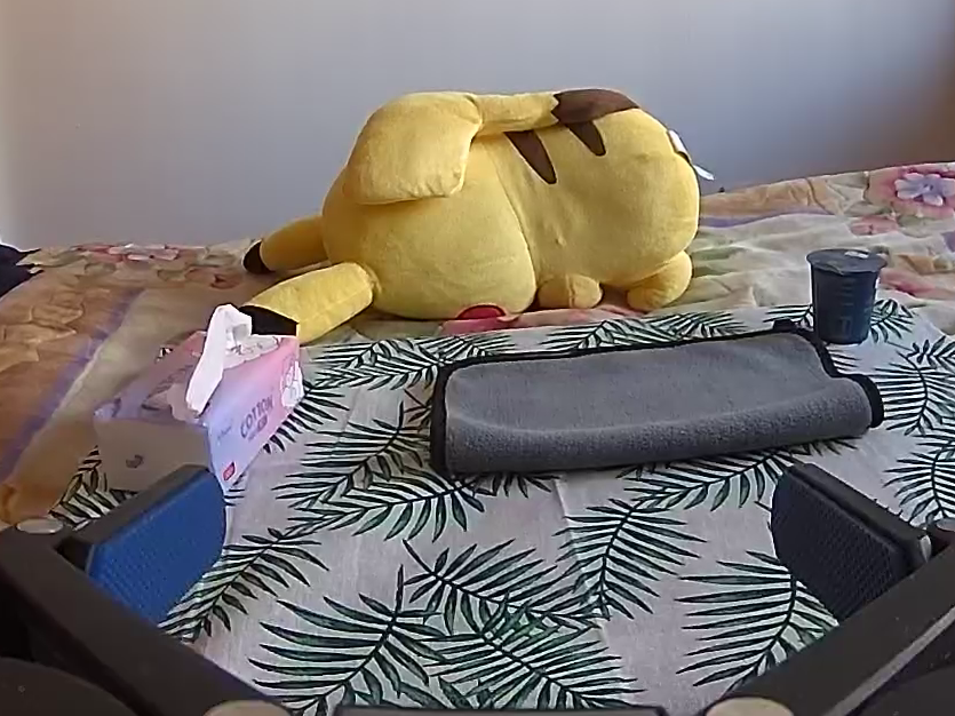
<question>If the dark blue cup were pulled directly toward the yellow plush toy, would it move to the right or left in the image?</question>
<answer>Left</answer>
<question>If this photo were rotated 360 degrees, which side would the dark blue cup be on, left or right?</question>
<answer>Right</answer>
